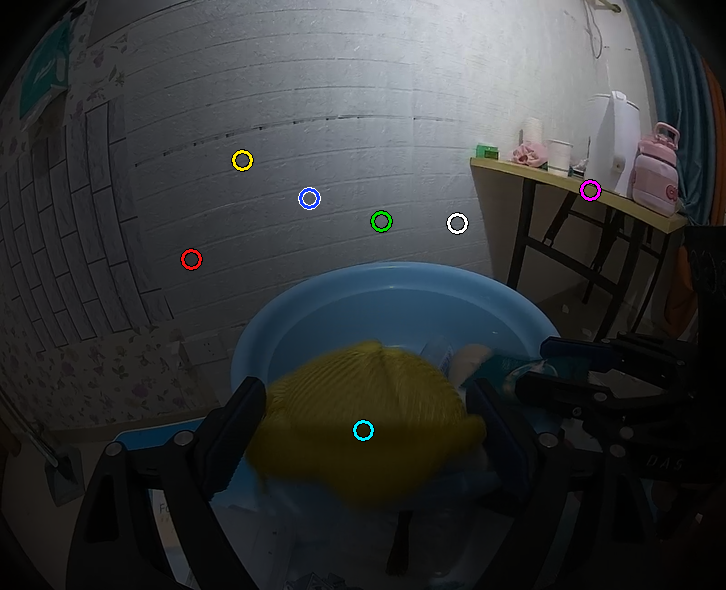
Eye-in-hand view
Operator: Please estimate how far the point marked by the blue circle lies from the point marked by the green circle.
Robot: 0.202 m
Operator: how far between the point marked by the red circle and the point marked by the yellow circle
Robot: 0.257 m
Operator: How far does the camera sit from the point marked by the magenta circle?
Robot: 0.392 m
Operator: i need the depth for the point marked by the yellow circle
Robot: 0.505 m
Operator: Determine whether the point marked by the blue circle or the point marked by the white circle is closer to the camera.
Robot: the point marked by the blue circle
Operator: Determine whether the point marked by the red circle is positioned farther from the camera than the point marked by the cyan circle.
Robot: yes
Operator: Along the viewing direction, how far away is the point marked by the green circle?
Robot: 0.707 m
